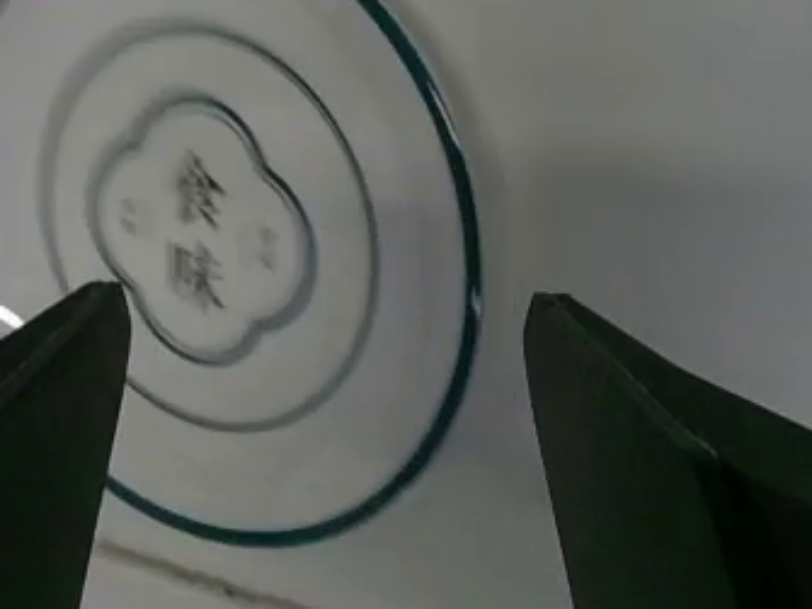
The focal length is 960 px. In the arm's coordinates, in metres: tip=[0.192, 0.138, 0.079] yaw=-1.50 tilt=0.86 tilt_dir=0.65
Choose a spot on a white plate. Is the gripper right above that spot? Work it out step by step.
White plate: at (212, 219)
Going straight down, the gripper lands at: (515, 213)
Error right in the picture ≈ -0.087 m
Error up in the picture ≈ -0.011 m
Picture right, in the arm's axes = (cos(yaw), sin(yaw)) = (cos(-1.50), sin(-1.50)) = (0.071, -0.997)
Picture up, in the arm's axes = (-sin(yaw), cos(yaw)) = (0.997, 0.071)
Move = error right · picture right + error up · picture up = -0.087 · (0.071, -0.997) + (-0.011) · (0.997, 0.071) = (-0.017, 0.086) m
New position = tip + move = (0.192, 0.138) + (-0.017, 0.086) = (0.175, 0.224) m
Length of the move = √((-0.017)² + 0.086²) = 0.088 m
Lined up (within 0.02 m)? 0.088 ≥ 0.02, so no
